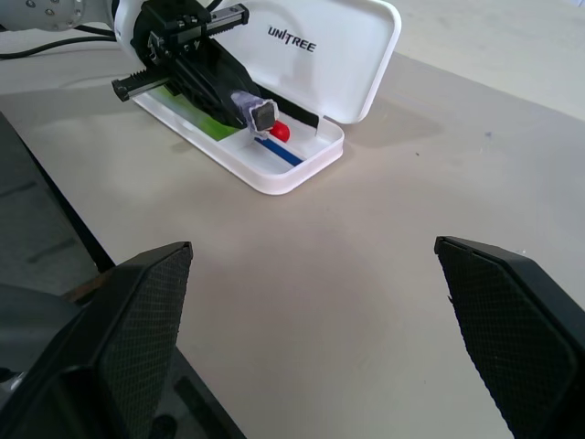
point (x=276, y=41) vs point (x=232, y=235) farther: Point (x=276, y=41)
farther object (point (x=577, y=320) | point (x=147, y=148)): Point (x=147, y=148)
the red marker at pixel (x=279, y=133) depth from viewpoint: 0.28 meters
